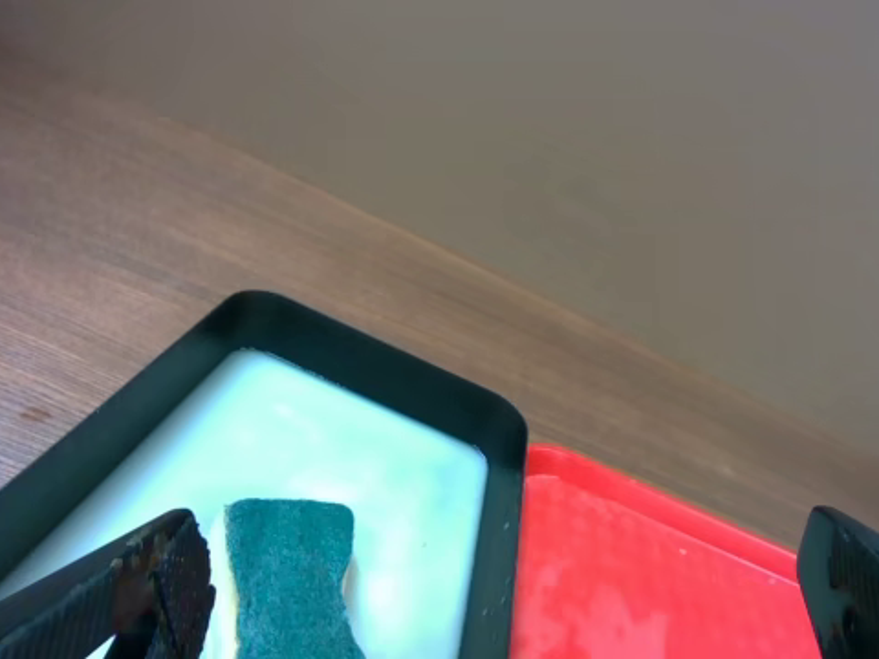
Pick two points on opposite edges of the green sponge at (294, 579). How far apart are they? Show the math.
Physical span ~ 4.2 cm
Opposite edges: (234, 584), (345, 575)
Span in pixels = sqrt((345 - 234)**2 + (584 - 575)**2) = 111 px
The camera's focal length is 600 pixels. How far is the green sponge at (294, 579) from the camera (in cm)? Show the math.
Depth = focal length * physical span / span in pixels = 600 * 4.2 / 111 = 22.7 cm
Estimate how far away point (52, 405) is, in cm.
27.2
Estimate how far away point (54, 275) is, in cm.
33.8
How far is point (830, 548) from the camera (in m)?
0.086
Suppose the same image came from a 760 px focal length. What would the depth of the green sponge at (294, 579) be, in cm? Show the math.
Depth = focal length * physical span / span in pixels = 760 * 4.2 / 111 = 28.8 cm
